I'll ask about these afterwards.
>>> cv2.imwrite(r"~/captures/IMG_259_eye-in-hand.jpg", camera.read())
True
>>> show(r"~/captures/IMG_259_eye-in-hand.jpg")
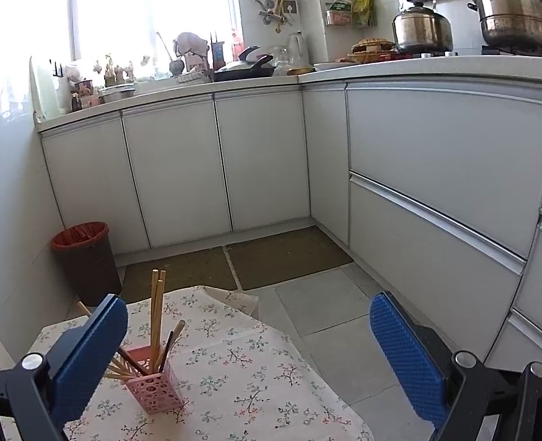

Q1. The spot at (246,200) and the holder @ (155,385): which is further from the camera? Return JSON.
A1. {"estimate": "spot at (246,200)"}

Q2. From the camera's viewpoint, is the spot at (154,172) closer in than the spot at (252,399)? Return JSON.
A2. {"estimate": false}

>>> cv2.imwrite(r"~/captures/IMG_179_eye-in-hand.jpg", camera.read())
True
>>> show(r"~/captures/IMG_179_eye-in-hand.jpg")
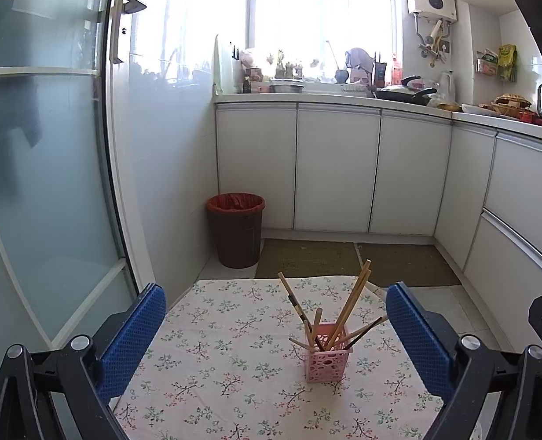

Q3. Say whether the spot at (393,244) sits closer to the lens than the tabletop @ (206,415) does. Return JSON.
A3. {"estimate": false}

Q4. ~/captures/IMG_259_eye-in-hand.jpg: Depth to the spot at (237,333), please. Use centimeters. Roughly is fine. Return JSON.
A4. {"estimate_cm": 59}

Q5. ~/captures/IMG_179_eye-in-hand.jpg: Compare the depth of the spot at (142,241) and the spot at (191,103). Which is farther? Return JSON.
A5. {"estimate": "spot at (191,103)"}

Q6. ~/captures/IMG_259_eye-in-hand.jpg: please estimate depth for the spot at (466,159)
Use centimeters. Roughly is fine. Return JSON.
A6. {"estimate_cm": 55}

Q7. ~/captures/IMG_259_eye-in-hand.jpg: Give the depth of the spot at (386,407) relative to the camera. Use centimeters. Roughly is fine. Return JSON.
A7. {"estimate_cm": 62}

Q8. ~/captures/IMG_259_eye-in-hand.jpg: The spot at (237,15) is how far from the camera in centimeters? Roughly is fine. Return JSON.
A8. {"estimate_cm": 155}

